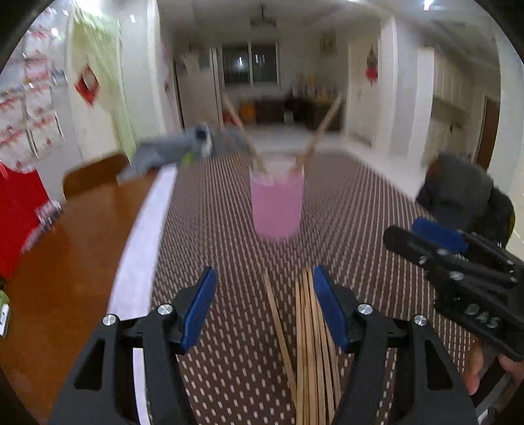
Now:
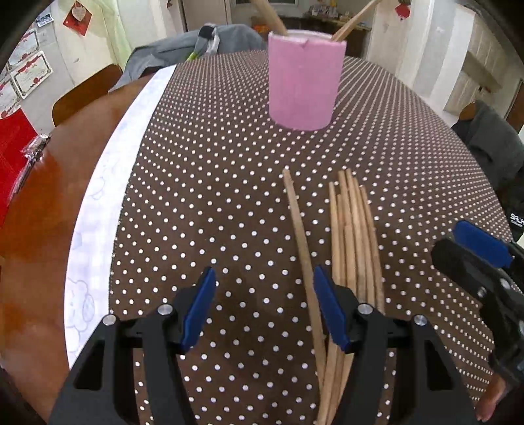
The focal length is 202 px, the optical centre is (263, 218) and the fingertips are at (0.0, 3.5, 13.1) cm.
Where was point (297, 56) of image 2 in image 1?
[268, 193]
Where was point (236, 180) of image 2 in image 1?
[232, 278]
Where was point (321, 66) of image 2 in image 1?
[286, 197]
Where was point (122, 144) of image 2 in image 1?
[142, 242]
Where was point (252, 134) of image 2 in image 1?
[241, 243]
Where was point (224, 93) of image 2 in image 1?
[219, 202]
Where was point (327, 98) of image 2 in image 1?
[293, 214]
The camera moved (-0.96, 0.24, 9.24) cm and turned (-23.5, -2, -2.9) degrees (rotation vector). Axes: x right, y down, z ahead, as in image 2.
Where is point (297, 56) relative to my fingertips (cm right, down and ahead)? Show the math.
Same point in image 1: (268, 193)
Lens distortion: too large to triangulate
Depth by eye ~ 13.7 cm
Right of the camera ~ 3.1 cm
Down from the camera ~ -14.7 cm
From the fingertips = (right, down, depth) - fingertips = (3.1, -14.7, 13.7) - (0.0, 3.5, 13.1) = (3.1, -18.2, 0.6) cm
Between the fingers? no
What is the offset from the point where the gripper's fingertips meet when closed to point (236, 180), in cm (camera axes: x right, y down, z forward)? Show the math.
Same point in image 1: (232, 278)
Lens distortion: too large to triangulate
Depth by eye ~ 17.3 cm
Right of the camera = (x - centre x) * depth / focal length = (236 - 263) * 17.3 / 202 = -2.3 cm
Down from the camera = (y - centre y) * depth / focal length = (180 - 218) * 17.3 / 202 = -3.3 cm
From the fingertips = (right, down, depth) - fingertips = (-2.3, -3.3, 17.3) - (0.0, 3.5, 13.1) = (-2.3, -6.8, 4.2) cm
Between the fingers? no
